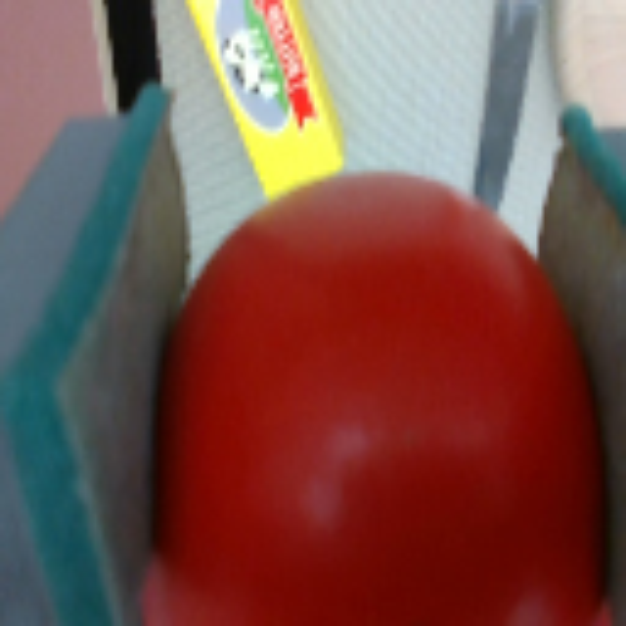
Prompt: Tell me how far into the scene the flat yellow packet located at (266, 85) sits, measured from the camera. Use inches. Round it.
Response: 9

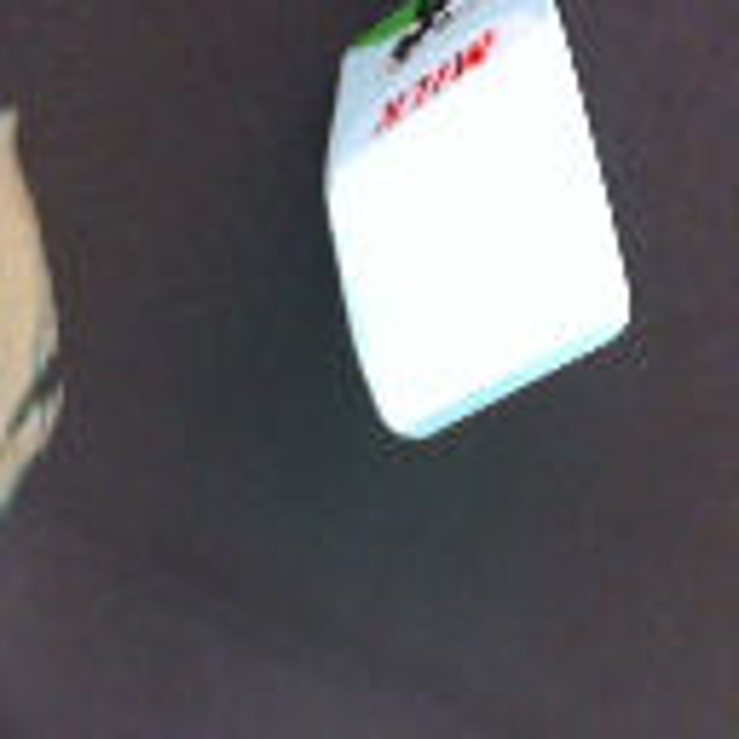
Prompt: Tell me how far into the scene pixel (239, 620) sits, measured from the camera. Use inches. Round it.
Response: 12

